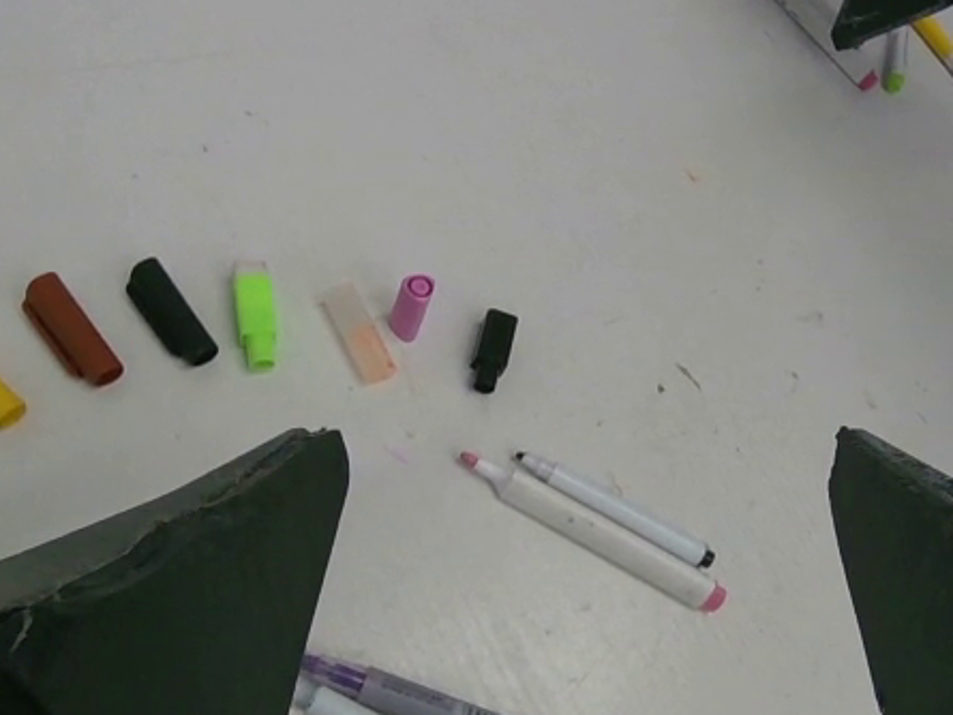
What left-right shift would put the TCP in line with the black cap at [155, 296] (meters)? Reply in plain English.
Probably 0.149 m to the left.
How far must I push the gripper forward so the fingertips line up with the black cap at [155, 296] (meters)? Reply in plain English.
Estimated 0.115 m.
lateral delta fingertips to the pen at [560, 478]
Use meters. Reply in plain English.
0.009 m to the left.
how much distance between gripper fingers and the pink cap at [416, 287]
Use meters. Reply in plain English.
approx 0.173 m
